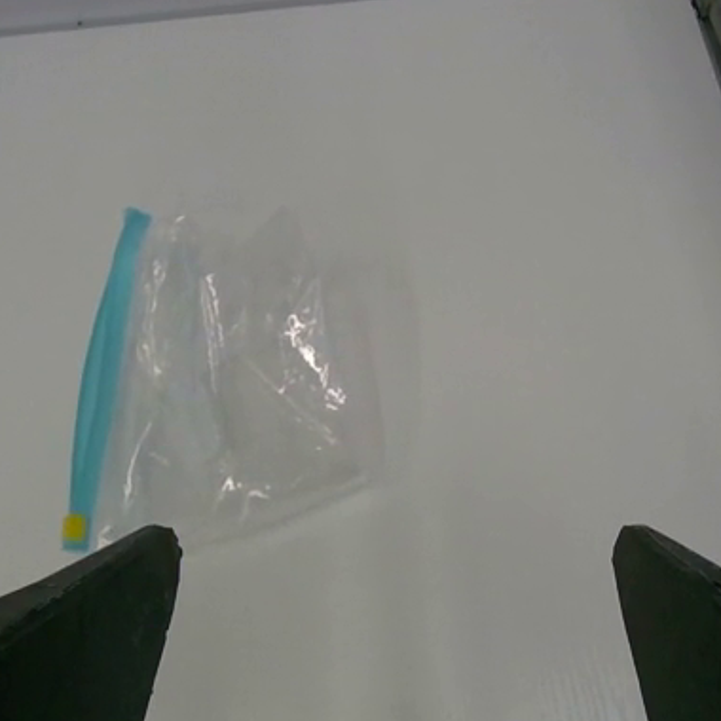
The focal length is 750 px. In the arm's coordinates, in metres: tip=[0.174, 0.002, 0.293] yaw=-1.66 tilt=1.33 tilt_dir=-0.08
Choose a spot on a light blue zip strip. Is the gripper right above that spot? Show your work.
Light blue zip strip: at (101, 369)
Going straight down, the gripper lands at: (429, 702)
Gap right in the image: about -0.204 m
Gap up in the image: about 0.198 m
Image right, in the arm's axes = (cos(yaw), sin(yaw)) = (cos(-1.66), sin(-1.66)) = (-0.089, -0.996)
Image up, in the arm's axes = (-sin(yaw), cos(yaw)) = (0.996, -0.089)
Move = gap right * image right + gap up * image up = -0.204 * (-0.089, -0.996) + 0.198 * (0.996, -0.089) = (0.215, 0.186) m
New position = tip + move = (0.174, 0.002) + (0.215, 0.186) = (0.389, 0.188) m
Length of the move = sqrt(0.215^2 + 0.186^2) = 0.284 m
Lined up (within 0.02 m)? 0.284 >= 0.02, so no
